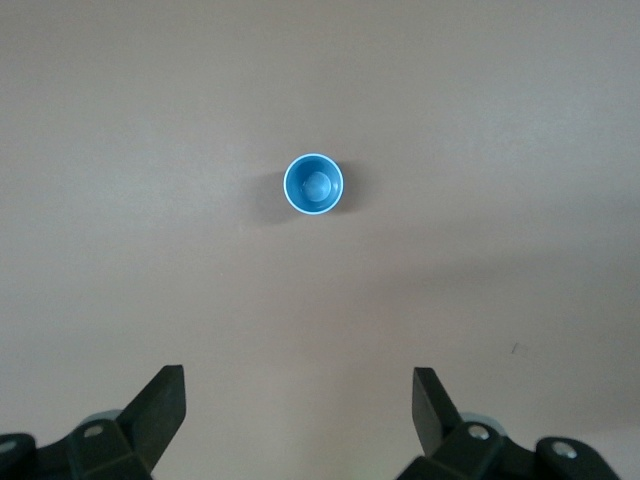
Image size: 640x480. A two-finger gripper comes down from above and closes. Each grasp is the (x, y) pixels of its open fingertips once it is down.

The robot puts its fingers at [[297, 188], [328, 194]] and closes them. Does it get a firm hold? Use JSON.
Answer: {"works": false, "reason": "too_narrow"}

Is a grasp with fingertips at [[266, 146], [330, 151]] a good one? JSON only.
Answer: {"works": false, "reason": "slips"}

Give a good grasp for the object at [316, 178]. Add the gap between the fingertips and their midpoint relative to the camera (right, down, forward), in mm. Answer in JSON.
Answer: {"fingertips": [[281, 186], [344, 196]], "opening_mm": 90, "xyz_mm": [-14, -75, 553]}

